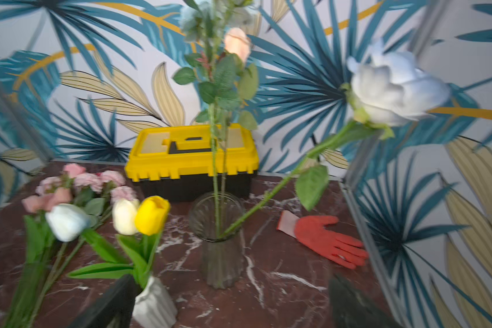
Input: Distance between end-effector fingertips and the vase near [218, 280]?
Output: 0.380 m
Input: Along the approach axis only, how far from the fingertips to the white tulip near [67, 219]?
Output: 0.121 m
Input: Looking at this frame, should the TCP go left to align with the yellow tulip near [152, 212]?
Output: yes
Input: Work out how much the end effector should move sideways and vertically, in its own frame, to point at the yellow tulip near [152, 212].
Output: 0.092 m left, 0.053 m down
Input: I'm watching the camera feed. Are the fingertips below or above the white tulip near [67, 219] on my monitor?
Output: below
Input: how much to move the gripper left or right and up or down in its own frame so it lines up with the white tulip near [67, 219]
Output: 0.196 m left, 0.064 m down
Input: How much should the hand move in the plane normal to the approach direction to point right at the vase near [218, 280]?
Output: 0.029 m left, 0.305 m down
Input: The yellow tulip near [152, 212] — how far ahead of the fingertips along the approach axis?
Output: 0.120 m
